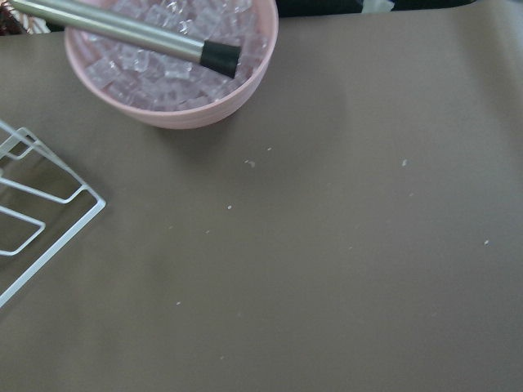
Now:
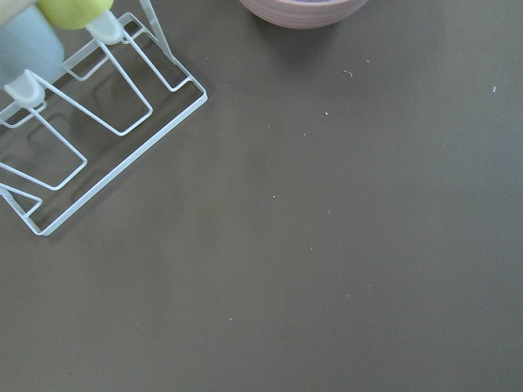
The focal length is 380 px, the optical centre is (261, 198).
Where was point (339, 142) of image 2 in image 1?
[245, 236]
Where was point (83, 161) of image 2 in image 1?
out of view
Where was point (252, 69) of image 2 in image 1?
[151, 169]
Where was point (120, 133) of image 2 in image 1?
[11, 252]
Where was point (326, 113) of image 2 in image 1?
[229, 206]
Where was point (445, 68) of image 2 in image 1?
[350, 146]
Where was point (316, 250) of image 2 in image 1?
[226, 361]
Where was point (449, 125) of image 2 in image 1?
[360, 206]
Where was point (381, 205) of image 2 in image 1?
[293, 301]
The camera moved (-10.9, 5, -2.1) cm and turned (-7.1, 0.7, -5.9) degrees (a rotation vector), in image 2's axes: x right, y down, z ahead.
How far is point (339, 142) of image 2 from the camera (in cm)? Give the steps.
In image 1: (245, 236)
Lens distortion: small
Corrected for the turn = (245, 236) rotated by (7.1, -0.7, 5.9) degrees = (239, 187)
Disparity in x = 239 - 339 = -100 px
Pixels from centre = 239 - 261 = -22 px
Depth = (focal length * move right - pixels from centre * move ahead) / disparity = (380 * (-10.9) - (-22) * (-2.1)) / (-100) = (-4142 - 46.2) / (-100) = -4188.2 / (-100) = 41.9 cm
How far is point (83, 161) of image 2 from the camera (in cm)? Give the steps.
In image 1: out of view, so can't triangulate
Depth by eye: about 40.3 cm
